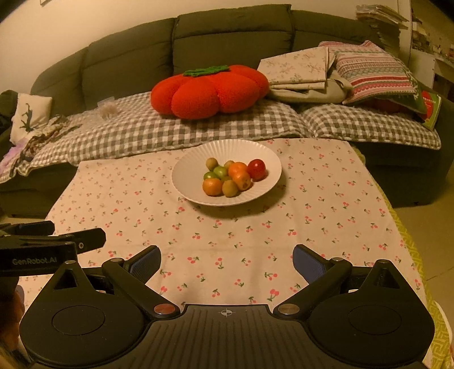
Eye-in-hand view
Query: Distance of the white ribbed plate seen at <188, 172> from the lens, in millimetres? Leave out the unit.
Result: 424
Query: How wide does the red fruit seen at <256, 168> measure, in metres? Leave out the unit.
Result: 0.033
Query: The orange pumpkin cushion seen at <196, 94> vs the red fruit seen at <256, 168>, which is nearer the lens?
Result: red fruit
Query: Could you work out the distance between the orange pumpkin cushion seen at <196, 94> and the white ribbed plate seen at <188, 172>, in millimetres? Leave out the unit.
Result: 220
